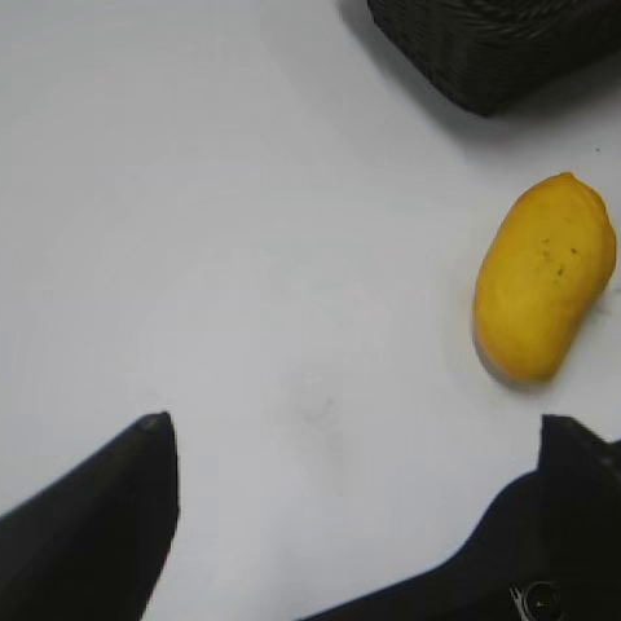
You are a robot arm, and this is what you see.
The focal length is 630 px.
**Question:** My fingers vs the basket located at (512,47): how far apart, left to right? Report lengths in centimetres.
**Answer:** right by 9.0 cm

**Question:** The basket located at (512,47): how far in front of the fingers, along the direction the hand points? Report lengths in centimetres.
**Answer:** 28.3 cm

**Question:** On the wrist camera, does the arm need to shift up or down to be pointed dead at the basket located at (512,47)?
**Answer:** up

